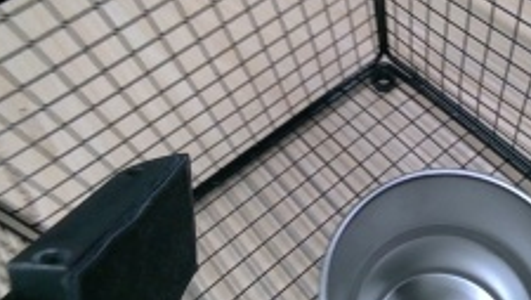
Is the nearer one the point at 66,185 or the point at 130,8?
the point at 66,185

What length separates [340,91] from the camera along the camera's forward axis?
0.985 feet

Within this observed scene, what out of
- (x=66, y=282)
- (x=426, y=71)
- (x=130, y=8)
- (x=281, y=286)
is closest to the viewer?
(x=66, y=282)

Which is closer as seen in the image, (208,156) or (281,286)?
(281,286)

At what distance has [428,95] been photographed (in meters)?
0.283

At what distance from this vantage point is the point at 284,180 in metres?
0.283

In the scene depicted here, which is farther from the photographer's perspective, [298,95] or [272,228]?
[298,95]

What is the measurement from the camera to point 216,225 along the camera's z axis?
279 mm

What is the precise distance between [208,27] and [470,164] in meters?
0.203

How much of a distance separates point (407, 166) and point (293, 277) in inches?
3.25

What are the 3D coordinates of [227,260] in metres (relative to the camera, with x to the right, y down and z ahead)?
(-0.018, 0.056, 0.267)

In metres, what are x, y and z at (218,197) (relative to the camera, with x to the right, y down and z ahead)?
(-0.024, 0.026, 0.287)

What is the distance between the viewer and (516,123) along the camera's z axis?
0.261 m

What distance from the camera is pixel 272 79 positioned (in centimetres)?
32.6

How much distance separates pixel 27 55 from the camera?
39.4 cm

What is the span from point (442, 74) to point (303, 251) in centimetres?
11.9

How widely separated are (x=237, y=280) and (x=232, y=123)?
97mm

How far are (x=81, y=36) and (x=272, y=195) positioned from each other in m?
0.202

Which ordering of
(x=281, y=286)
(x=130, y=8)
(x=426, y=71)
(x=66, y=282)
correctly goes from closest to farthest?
(x=66, y=282) → (x=281, y=286) → (x=426, y=71) → (x=130, y=8)

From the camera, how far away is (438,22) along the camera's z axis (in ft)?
1.036

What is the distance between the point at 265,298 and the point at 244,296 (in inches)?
0.42

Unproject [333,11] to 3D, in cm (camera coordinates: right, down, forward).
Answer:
(4.7, -9.4, 34.4)

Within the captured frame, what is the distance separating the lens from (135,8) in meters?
0.395
